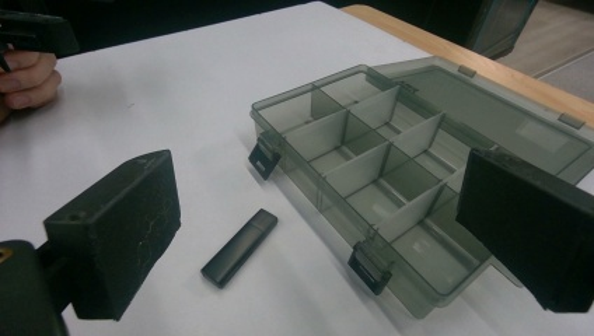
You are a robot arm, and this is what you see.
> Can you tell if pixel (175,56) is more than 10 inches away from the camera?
yep
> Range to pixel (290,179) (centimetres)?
25.2 centimetres
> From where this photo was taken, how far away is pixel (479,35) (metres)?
1.344 metres
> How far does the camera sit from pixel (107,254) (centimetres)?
6.1 centimetres
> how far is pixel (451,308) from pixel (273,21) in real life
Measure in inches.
18.0 inches
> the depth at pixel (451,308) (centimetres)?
18.1 centimetres
